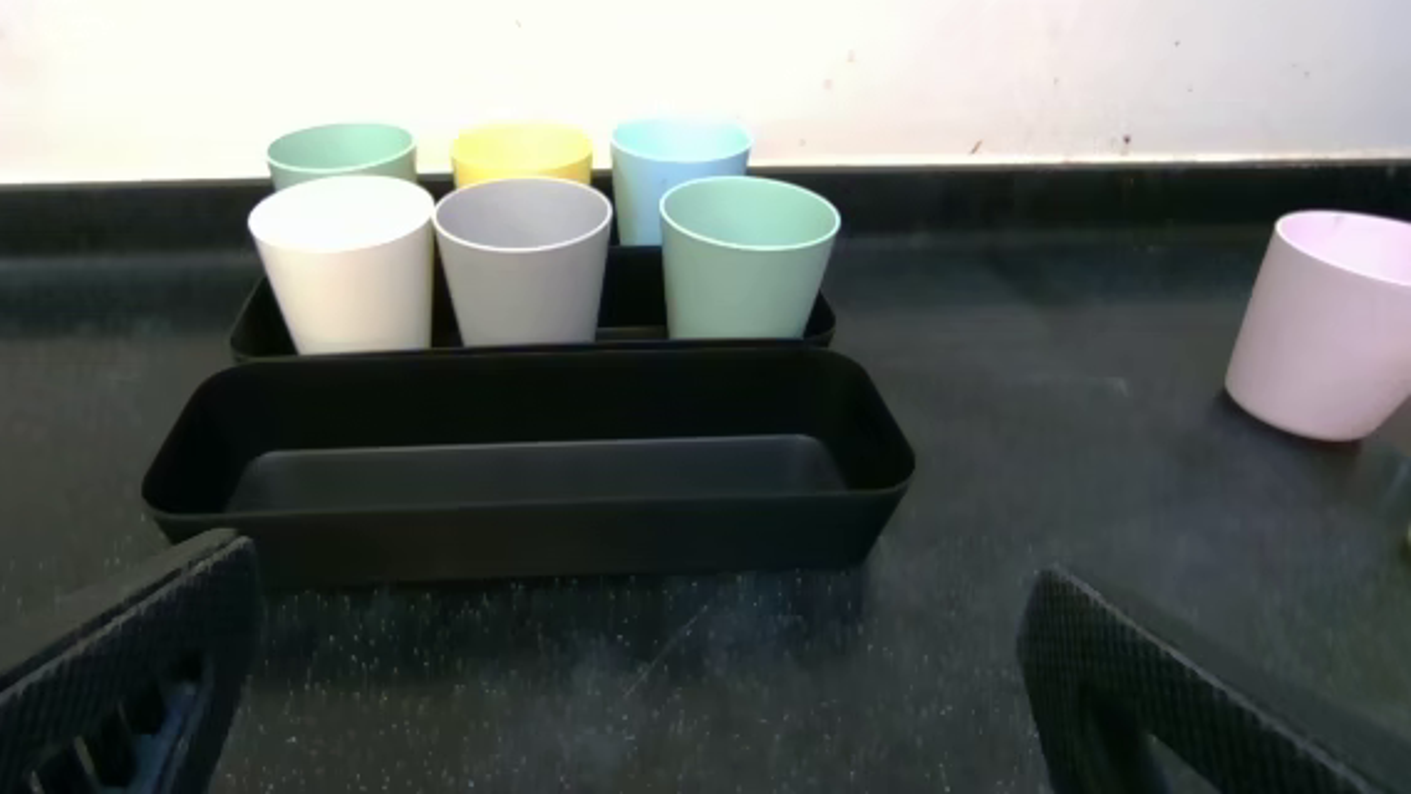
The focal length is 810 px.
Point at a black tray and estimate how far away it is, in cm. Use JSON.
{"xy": [638, 298], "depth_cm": 41.9}
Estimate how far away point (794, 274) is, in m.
0.332
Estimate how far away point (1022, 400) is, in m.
0.384
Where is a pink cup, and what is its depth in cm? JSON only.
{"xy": [1325, 323], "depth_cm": 33.3}
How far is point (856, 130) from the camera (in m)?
0.511
